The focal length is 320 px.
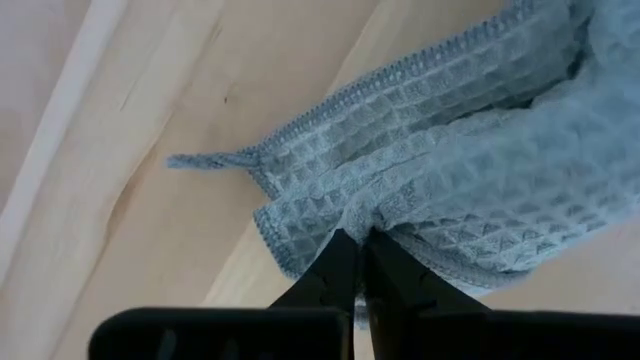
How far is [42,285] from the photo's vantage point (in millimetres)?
141

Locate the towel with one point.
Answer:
(352, 213)

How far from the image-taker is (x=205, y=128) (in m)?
0.121

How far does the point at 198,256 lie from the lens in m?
0.131

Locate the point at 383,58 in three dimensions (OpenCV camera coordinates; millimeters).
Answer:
(21, -42, 110)

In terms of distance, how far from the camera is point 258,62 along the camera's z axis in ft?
0.375

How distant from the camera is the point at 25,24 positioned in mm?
120

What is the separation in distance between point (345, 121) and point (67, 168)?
11.3 centimetres

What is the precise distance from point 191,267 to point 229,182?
4.0cm

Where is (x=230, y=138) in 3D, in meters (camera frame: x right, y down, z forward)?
(-0.034, -0.017, 0.120)

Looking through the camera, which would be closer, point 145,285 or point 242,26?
point 242,26

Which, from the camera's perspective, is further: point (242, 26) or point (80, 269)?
point (80, 269)

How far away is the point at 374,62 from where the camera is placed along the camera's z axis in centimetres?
11.0

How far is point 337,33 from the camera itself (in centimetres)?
11.0

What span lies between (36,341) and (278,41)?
0.172 meters

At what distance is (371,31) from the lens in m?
0.109

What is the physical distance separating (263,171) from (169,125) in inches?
1.58
